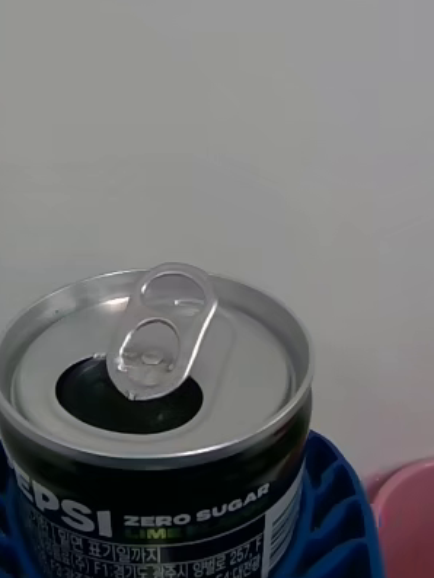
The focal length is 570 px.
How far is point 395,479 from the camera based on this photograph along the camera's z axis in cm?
30.3

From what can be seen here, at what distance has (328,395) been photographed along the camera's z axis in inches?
10.29

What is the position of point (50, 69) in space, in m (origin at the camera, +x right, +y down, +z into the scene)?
(-0.048, -0.063, 0.157)

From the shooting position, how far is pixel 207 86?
0.176 m

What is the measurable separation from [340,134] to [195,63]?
60 mm

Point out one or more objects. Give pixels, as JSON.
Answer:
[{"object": "aluminum can", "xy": [155, 421]}]

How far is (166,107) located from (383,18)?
80 mm

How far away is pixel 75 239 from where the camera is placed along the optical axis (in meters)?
0.182

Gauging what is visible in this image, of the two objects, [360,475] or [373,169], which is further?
[360,475]

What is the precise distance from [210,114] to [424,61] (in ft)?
0.266

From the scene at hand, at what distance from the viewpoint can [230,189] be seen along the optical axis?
0.196 meters

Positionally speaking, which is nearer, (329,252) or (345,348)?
(329,252)

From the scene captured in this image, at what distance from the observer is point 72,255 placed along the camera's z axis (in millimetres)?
184

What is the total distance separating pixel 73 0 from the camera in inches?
5.98

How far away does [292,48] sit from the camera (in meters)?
0.181

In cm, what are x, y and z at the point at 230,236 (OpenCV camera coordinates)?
(0.5, -1.9, 20.4)

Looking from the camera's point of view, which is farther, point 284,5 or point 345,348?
point 345,348

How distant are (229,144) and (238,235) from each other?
1.31 inches
